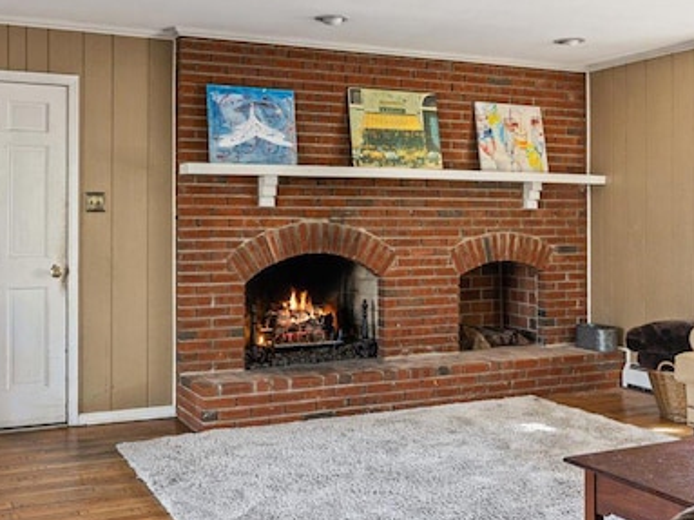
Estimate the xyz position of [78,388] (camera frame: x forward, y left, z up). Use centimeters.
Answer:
(521, 160, -77)

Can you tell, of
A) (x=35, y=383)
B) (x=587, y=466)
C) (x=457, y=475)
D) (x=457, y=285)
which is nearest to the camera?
(x=587, y=466)

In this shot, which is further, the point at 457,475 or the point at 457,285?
the point at 457,285

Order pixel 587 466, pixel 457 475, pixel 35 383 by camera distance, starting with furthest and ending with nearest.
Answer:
pixel 35 383 → pixel 457 475 → pixel 587 466

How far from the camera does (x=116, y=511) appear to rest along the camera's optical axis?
3.62 metres

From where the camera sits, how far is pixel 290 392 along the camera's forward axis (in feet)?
16.9

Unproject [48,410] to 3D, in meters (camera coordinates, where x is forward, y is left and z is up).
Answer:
(5.16, 1.76, -0.89)

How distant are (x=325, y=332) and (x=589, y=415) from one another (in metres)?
1.91

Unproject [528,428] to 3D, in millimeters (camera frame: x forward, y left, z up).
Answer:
(4827, -1011, -939)

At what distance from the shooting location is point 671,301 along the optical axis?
231 inches

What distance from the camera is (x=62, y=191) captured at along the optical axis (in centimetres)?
514

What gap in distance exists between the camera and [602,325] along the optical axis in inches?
253

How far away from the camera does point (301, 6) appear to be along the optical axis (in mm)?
4697

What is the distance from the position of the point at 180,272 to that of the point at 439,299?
183 cm

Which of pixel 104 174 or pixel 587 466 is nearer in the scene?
pixel 587 466

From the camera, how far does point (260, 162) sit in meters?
5.44

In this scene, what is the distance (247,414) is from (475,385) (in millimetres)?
1573

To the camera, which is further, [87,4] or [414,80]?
[414,80]

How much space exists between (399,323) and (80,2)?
2.85 metres

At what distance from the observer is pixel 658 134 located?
5.92 m

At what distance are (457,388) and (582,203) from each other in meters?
1.93

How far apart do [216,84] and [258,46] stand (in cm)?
38

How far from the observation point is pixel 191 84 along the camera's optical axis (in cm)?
533
